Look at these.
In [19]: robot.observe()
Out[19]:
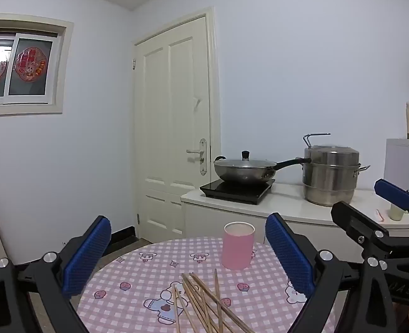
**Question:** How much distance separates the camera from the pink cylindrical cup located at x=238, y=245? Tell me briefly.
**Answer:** Depth: 44 cm.

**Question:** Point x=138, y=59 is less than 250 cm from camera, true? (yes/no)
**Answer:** yes

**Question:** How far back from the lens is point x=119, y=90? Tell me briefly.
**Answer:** Depth: 163 cm.

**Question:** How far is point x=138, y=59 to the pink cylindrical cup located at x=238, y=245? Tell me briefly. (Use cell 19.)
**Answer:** Roughly 181 cm in a straight line.

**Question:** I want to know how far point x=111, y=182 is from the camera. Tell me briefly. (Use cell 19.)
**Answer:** It's roughly 165 cm from the lens.

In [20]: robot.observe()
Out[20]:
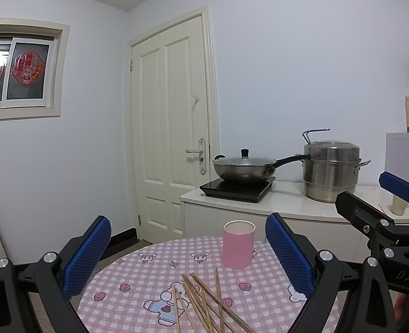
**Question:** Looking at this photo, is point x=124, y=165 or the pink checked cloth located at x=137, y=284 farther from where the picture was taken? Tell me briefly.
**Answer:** Point x=124, y=165 is deeper.

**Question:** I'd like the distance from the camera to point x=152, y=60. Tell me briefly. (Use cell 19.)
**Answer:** Approximately 150 cm.

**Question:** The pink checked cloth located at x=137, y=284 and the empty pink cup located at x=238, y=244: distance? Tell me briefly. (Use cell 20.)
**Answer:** That's roughly 26 cm.

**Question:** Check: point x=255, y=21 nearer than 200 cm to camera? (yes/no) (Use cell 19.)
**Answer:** yes

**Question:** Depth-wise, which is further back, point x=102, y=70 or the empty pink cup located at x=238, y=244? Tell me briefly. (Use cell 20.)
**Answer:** Point x=102, y=70 sits farther back.

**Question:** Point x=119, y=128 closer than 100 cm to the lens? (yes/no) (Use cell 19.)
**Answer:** no

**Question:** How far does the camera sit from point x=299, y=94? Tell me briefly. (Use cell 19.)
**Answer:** It's about 96 cm away.

